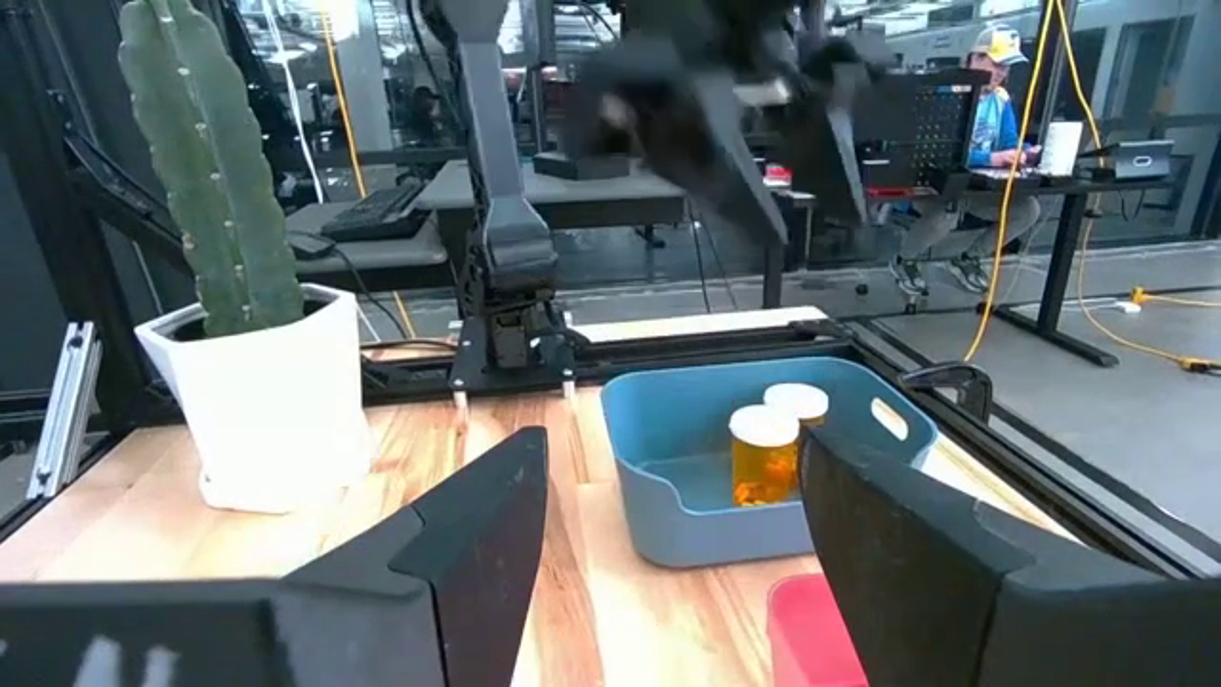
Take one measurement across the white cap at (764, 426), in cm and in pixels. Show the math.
True size ~ 4.6 cm
Edges: (729, 426), (798, 426)
Size in the image = 798 - 729 = 69 px
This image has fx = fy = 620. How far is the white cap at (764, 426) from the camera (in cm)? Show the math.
Distance from the camera = focal length * true size / size in the image = 620 * 4.6 / 69 = 41.3 cm
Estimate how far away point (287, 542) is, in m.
0.426
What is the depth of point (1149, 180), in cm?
247.3
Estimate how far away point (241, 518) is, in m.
0.453
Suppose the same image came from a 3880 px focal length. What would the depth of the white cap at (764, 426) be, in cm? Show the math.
Distance from the camera = focal length * true size / size in the image = 3880 * 4.6 / 69 = 258.7 cm
